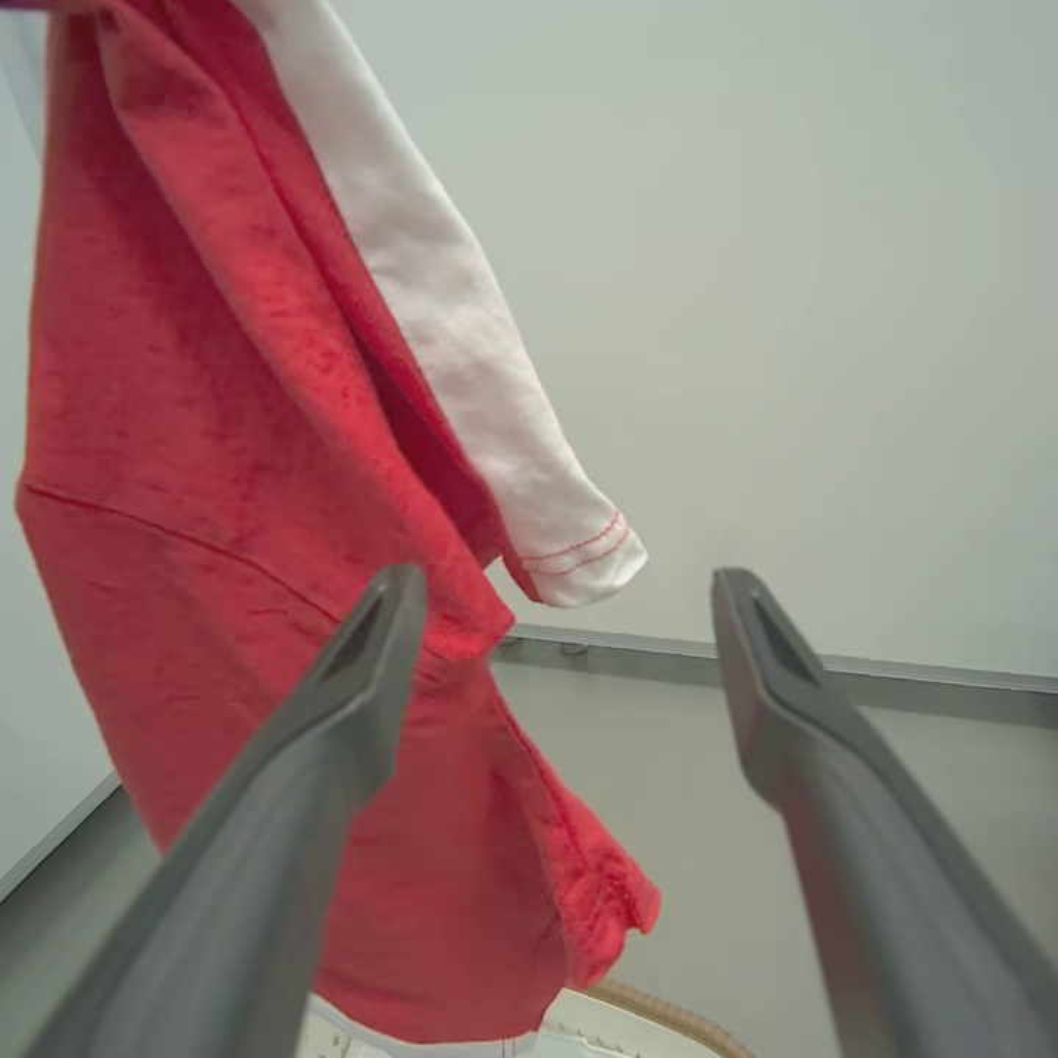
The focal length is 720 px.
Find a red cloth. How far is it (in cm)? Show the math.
Location: (250, 472)
Endpoints: (60, 622), (462, 452)
Span in the image = √((462 − 60)² + (622 − 452)²) = 436 px
Physical span ≈ 9.9 cm
Depth = focal length × physical span / span in the image = 720 × 9.9 / 436 = 16.3 cm
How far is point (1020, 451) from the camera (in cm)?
60.5
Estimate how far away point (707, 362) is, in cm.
65.4
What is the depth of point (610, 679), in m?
0.922
